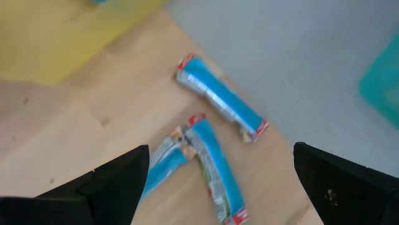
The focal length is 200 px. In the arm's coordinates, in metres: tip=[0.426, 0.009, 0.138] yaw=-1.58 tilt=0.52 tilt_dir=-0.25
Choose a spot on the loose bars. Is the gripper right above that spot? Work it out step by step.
Loose bars: at (217, 106)
Going straight down, the gripper lands at: (196, 147)
Gap right in the image ≈ 0.025 m
Gap up in the image ≈ 0.046 m
Image right, in the arm's axes = (cos(yaw), sin(yaw)) = (cos(-1.58), sin(-1.58)) = (-0.009, -1.000)
Image up, in the arm's axes = (-sin(yaw), cos(yaw)) = (1.000, -0.009)
Move = gap right × image right + gap up × image up = 0.025 × (-0.009, -1.000) + 0.046 × (1.000, -0.009) = (0.046, -0.025) m
Goal = tip + move = (0.426, 0.009) + (0.046, -0.025) = (0.472, -0.016) m
Length of the move = √(0.046² + (-0.025)²) = 0.052 m
Lined up (within 0.02 m)? 0.052 ≥ 0.02, so no
